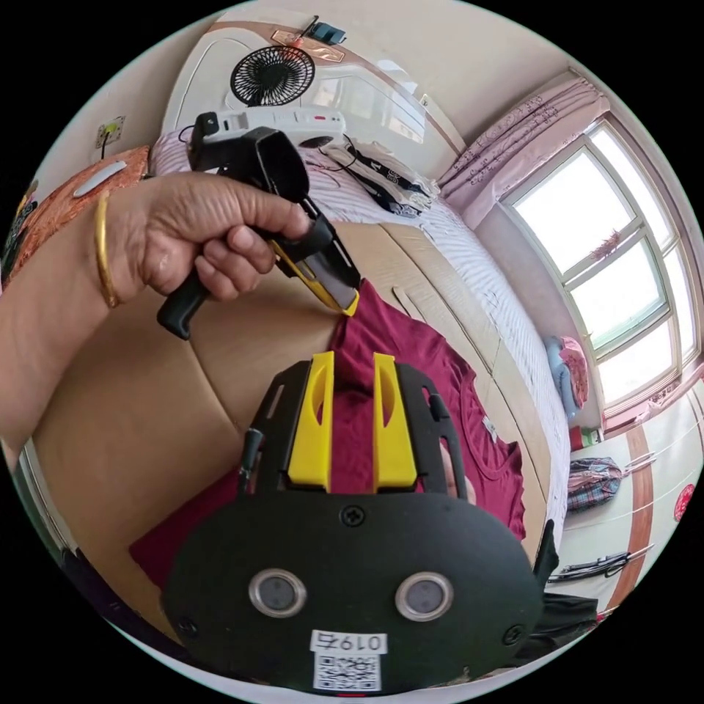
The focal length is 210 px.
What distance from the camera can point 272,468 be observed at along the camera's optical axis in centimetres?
6.0

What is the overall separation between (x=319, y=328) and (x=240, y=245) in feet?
0.518

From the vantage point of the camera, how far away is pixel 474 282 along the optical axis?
0.864 meters

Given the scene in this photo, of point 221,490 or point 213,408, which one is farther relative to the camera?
point 213,408

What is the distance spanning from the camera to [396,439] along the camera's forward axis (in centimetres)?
7.1

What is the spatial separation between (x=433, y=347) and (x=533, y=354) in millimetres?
1287

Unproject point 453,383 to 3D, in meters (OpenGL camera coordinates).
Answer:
(0.198, -0.053, -0.368)

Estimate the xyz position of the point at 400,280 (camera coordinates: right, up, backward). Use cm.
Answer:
(11.0, 16.8, -43.7)

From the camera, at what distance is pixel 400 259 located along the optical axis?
485 mm

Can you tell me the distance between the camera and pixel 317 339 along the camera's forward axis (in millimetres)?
258

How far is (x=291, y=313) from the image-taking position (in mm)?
254

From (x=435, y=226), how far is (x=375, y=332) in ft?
3.229

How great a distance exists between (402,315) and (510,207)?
8.048ft

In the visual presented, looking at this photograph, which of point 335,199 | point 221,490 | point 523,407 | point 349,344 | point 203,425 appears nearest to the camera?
point 221,490

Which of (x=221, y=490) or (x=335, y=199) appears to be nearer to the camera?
(x=221, y=490)

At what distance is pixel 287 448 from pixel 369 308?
0.279m

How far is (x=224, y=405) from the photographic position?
173 mm

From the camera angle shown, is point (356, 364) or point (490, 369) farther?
point (490, 369)

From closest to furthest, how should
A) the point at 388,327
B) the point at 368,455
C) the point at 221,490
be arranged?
the point at 221,490
the point at 368,455
the point at 388,327

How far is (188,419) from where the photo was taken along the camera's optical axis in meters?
0.150

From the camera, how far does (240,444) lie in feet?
0.541

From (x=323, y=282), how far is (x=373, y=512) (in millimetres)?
191

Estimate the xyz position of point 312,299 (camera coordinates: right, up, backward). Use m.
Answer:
(-0.054, 0.079, -0.280)
